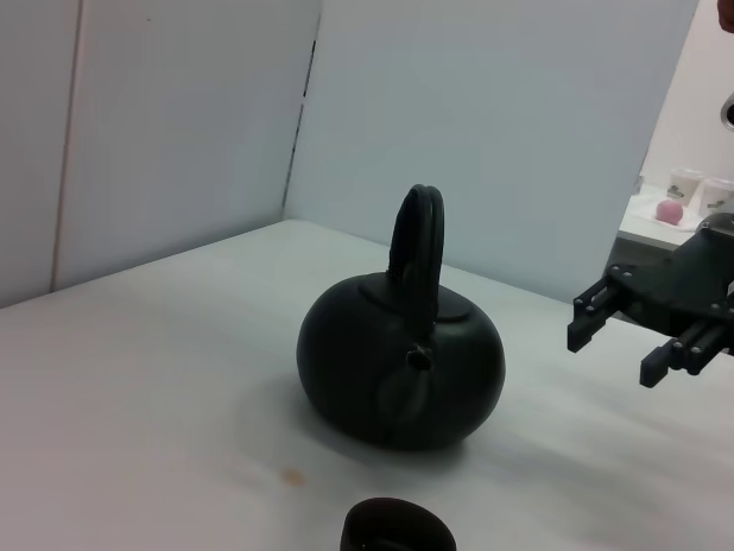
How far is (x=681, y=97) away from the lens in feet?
7.381

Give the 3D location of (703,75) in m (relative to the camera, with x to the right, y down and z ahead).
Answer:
(1.012, -0.603, 2.215)

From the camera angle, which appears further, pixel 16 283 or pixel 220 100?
pixel 220 100

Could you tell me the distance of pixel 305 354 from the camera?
45.5 cm

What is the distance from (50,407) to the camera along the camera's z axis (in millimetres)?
411

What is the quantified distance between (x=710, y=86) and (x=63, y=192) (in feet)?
7.072

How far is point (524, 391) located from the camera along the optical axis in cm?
58.0

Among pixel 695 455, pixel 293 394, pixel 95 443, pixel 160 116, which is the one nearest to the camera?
pixel 95 443

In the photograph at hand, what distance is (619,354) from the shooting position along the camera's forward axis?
71.4 cm

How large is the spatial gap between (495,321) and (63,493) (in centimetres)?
47.4

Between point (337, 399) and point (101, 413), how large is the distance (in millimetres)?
137

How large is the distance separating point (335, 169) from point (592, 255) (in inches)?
12.80

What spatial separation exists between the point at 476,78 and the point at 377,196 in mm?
183

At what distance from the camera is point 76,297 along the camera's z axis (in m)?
0.561

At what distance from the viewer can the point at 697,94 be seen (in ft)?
7.324

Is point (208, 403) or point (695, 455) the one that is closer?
point (208, 403)

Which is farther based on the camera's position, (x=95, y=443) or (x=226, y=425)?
(x=226, y=425)

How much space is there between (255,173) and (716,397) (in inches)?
20.61

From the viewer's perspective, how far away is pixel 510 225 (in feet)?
2.820

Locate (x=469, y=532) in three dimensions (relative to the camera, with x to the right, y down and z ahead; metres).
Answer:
(0.055, 0.137, 0.387)

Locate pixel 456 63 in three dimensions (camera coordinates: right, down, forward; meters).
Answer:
(0.102, -0.242, 0.830)

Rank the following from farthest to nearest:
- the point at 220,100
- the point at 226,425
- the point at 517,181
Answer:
1. the point at 517,181
2. the point at 220,100
3. the point at 226,425

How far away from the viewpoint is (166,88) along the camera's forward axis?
620 millimetres
